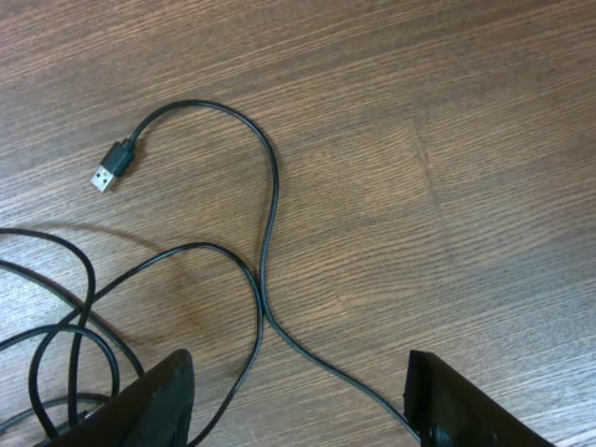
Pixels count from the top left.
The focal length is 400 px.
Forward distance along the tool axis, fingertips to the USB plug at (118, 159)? About 15.8 centimeters along the axis.
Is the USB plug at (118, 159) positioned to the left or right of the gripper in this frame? Left, I think.
